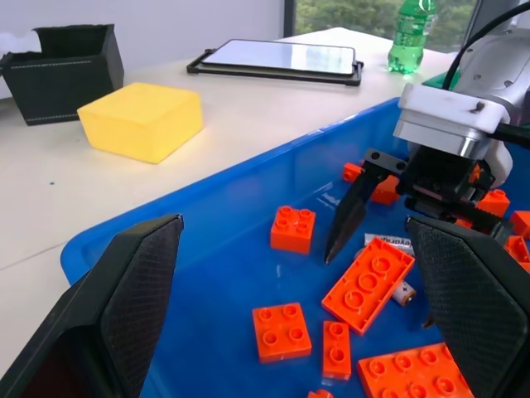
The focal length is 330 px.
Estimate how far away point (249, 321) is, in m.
0.209
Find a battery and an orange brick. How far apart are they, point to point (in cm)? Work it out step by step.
Battery: pixel (403, 244), depth ~ 24.6 cm
Orange brick: pixel (282, 336), depth ~ 19.1 cm
Offset in the image plane ~ 10.6 cm
Depth offset = 24.6 - 19.1 = 5.5 cm
Total distance = sqrt(offset in the image plane**2 + depth offset**2) = sqrt(10.6**2 + 5.5**2) = 11.9 cm
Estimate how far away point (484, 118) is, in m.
0.148
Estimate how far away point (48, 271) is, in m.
0.247
